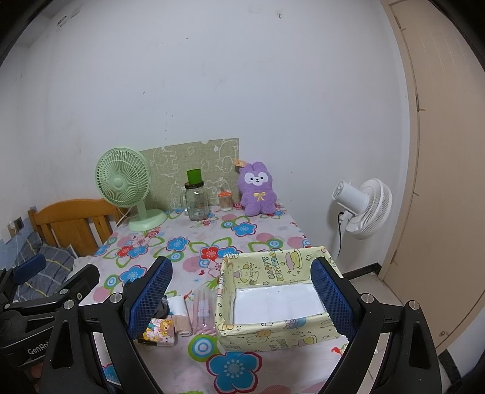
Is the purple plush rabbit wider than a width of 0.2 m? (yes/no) No
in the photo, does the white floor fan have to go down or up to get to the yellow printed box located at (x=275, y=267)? down
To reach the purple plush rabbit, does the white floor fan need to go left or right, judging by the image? left
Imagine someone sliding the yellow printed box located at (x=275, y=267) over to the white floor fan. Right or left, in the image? right
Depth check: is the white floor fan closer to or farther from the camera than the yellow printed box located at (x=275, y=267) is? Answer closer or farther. farther
